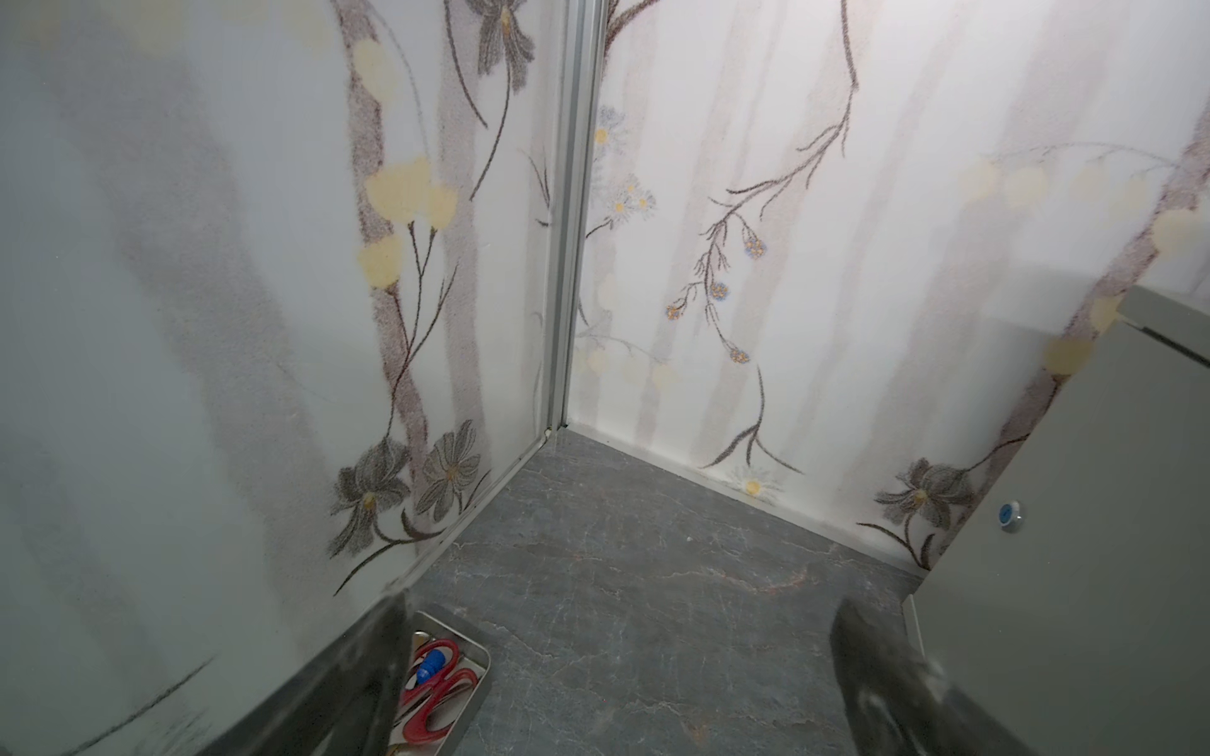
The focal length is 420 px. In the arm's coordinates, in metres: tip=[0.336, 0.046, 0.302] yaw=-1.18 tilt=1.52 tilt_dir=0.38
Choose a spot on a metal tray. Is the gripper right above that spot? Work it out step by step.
Metal tray: pixel (481, 661)
Where the gripper would land: below the image
Error right in the image ≈ -0.061 m
Error up in the image ≈ 0.136 m
Image right, in the arm's axes = (cos(yaw), sin(yaw)) = (cos(-1.18), sin(-1.18)) = (0.381, -0.925)
Image up, in the arm's axes = (-sin(yaw), cos(yaw)) = (0.925, 0.381)
Move = error right × image right + error up × image up = -0.061 × (0.381, -0.925) + 0.136 × (0.925, 0.381) = (0.103, 0.108) m
New position = tip + move = (0.336, 0.046) + (0.103, 0.108) = (0.439, 0.154) m
Distance to move = √(0.103² + 0.108²) = 0.149 m
Lined up (within 0.02 m)? 0.149 ≥ 0.02, so no
